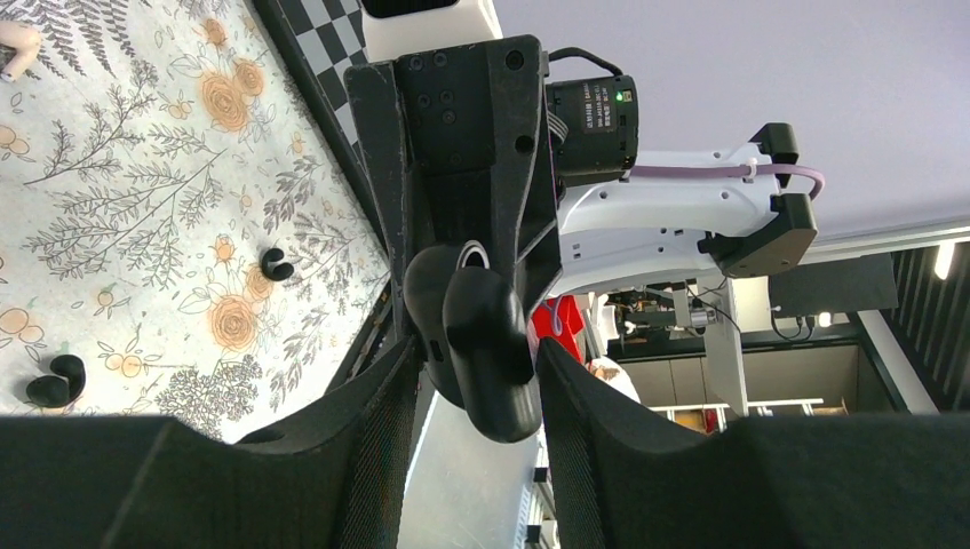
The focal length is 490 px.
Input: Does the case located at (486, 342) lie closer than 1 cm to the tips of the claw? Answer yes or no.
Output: No.
